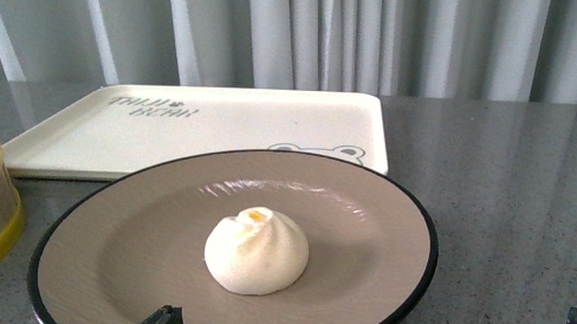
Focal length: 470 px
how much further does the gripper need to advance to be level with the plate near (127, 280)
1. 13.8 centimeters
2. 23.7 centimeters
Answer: 1.
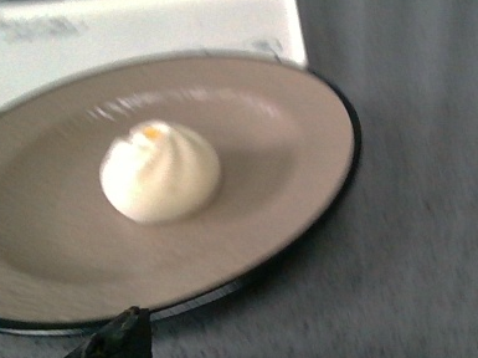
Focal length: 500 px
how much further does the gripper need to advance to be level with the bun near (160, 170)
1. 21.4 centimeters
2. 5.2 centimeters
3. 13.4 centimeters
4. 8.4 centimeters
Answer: 3.
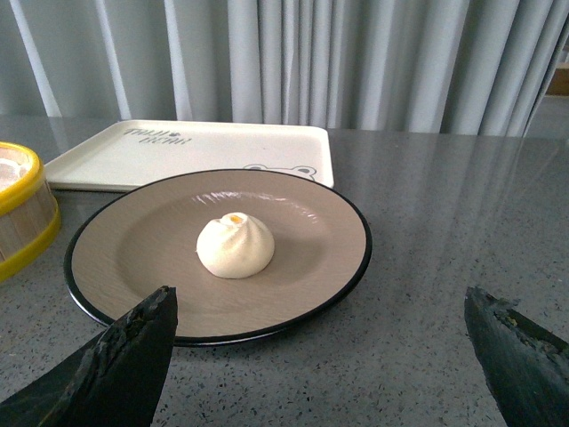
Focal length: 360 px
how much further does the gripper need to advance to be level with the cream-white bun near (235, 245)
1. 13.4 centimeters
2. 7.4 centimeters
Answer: 1.
